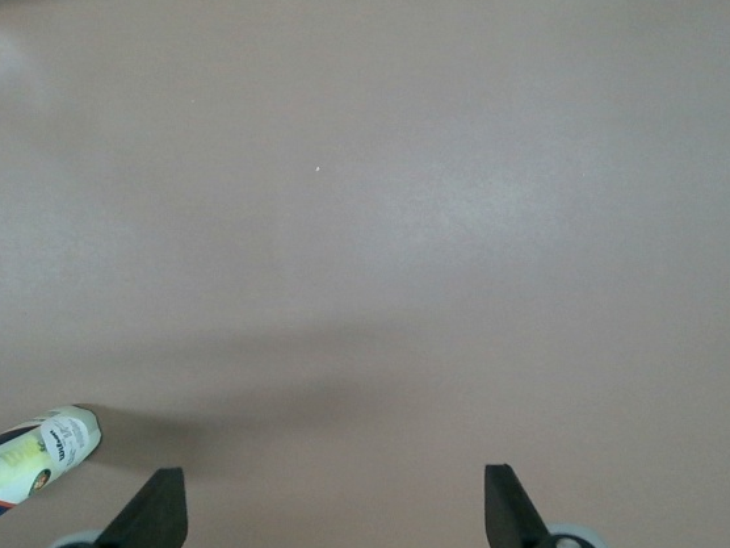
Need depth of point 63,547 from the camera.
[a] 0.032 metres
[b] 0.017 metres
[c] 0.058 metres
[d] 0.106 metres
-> d
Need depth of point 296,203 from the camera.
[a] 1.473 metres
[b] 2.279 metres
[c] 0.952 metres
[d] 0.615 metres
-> d
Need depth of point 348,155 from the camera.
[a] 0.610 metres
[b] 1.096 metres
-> a
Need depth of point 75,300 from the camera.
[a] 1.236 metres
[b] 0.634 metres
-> b
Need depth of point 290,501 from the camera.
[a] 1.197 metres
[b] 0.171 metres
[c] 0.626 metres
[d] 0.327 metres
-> c
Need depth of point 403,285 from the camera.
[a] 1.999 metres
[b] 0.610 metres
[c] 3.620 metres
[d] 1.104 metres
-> b
